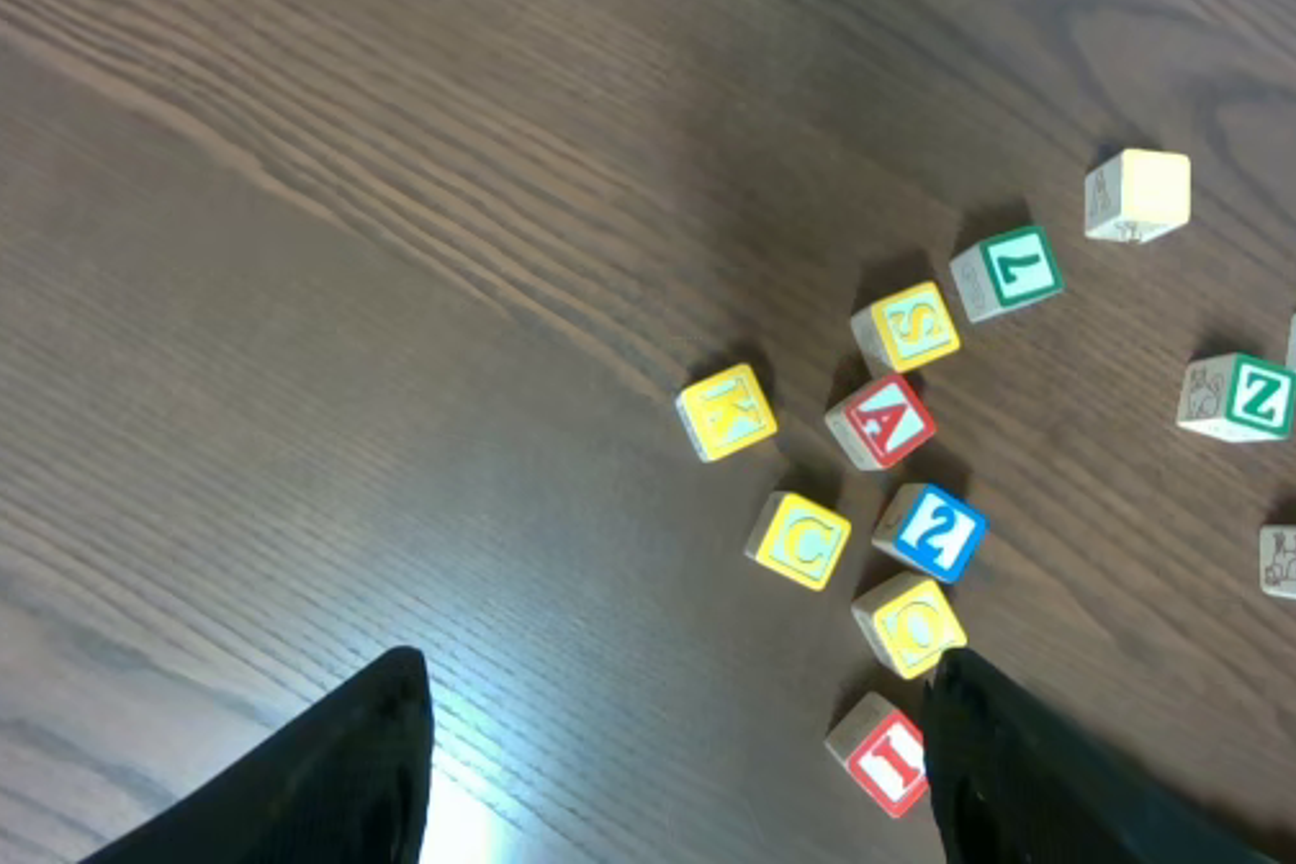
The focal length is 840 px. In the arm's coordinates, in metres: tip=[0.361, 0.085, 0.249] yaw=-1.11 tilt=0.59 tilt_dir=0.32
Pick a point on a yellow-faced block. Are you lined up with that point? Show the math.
Yellow-faced block: pixel (726, 412)
Going straight down, the gripper lands at: (607, 559)
Error right in the image ~ 0.044 m
Error up in the image ~ 0.059 m
Image right, in the arm's axes = (cos(yaw), sin(yaw)) = (cos(-1.11), sin(-1.11)) = (0.445, -0.896)
Image up, in the arm's axes = (-sin(yaw), cos(yaw)) = (0.896, 0.445)
Move = error right * image right + error up * image up = 0.044 * (0.445, -0.896) + 0.059 * (0.896, 0.445) = (0.072, -0.013) m
Goal = tip + move = (0.361, 0.085) + (0.072, -0.013) = (0.433, 0.072) m
Length of the move = sqrt(0.072**2 + (-0.013)**2) = 0.073 m
Lined up (within 0.02 m)? 0.073 >= 0.02, so no
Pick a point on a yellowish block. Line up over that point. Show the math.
Yellowish block: pixel (903, 610)
Going straight down, the gripper lands at: (607, 559)
Error right in the image ~ 0.114 m
Error up in the image ~ -0.018 m
Image right, in the arm's axes = (cos(yaw), sin(yaw)) = (cos(-1.11), sin(-1.11)) = (0.445, -0.896)
Image up, in the arm's axes = (-sin(yaw), cos(yaw)) = (0.896, 0.445)
Move = error right * image right + error up * image up = 0.114 * (0.445, -0.896) + (-0.018) * (0.896, 0.445) = (0.035, -0.110) m
Goal = tip + move = (0.361, 0.085) + (0.035, -0.110) = (0.396, -0.025) m
Length of the move = sqrt(0.035**2 + (-0.110)**2) = 0.115 m
Already lined up (within 0.02 m)? 0.115 >= 0.02, so no
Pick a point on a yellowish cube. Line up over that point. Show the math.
Yellowish cube: pixel (903, 327)
Going straight down, the gripper lands at: (607, 559)
Error right in the image ~ 0.115 m
Error up in the image ~ 0.095 m
Image right, in the arm's axes = (cos(yaw), sin(yaw)) = (cos(-1.11), sin(-1.11)) = (0.445, -0.896)
Image up, in the arm's axes = (-sin(yaw), cos(yaw)) = (0.896, 0.445)
Move = error right * image right + error up * image up = 0.115 * (0.445, -0.896) + 0.095 * (0.896, 0.445) = (0.136, -0.061) m
Goal = tip + move = (0.361, 0.085) + (0.136, -0.061) = (0.497, 0.024) m
Length of the move = sqrt(0.136**2 + (-0.061)**2) = 0.149 m
Already lined up (within 0.02 m)? 0.149 >= 0.02, so no
